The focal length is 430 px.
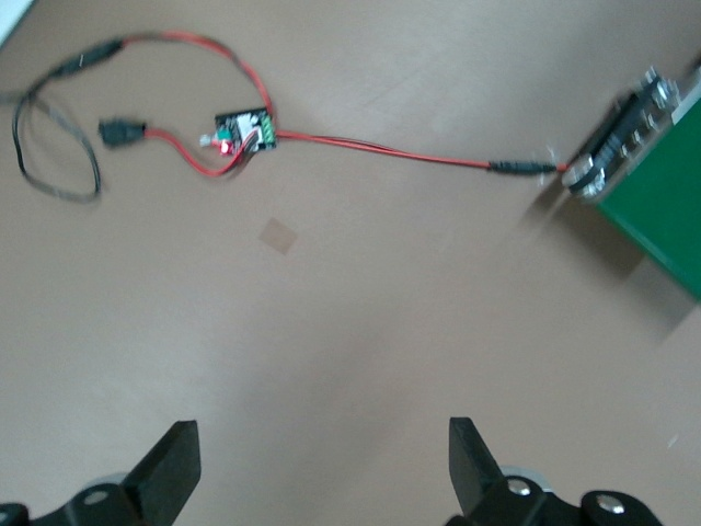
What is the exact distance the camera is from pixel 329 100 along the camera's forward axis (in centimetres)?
37.2

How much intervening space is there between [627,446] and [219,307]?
422 mm

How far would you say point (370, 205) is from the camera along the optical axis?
38.5 cm

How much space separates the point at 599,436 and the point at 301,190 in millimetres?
377

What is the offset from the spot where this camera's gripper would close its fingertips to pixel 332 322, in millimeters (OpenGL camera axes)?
(-10, 11, -233)

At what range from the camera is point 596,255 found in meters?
0.395

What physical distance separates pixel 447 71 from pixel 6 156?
1.301ft

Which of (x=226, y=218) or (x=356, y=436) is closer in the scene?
(x=226, y=218)

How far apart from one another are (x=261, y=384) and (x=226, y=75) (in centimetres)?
28.2

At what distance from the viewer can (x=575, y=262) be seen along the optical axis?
0.395 metres

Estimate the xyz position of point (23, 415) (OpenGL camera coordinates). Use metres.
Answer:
(-0.315, -0.141, -0.402)

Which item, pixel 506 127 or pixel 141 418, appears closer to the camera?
pixel 506 127

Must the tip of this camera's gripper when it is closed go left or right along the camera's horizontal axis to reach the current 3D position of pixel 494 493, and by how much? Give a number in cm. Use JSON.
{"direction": "right", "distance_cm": 4.5}

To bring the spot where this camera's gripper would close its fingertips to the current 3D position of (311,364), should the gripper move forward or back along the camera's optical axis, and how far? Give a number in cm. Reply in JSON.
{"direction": "forward", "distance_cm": 23.8}

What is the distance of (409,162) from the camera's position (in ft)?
1.250

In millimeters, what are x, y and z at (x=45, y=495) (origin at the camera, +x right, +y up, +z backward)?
(-301, -223, -412)

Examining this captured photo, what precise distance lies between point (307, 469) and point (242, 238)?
23.4 cm

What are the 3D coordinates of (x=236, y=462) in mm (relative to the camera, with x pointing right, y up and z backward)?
(-115, -191, -413)

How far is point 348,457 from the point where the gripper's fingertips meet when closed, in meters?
0.279

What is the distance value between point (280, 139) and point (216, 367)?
0.219 meters

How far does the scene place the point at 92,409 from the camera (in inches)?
15.85

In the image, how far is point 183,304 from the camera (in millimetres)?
392

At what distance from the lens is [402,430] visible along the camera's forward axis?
0.412 m

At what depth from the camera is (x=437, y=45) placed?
0.369 meters

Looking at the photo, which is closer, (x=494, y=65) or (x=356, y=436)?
(x=494, y=65)
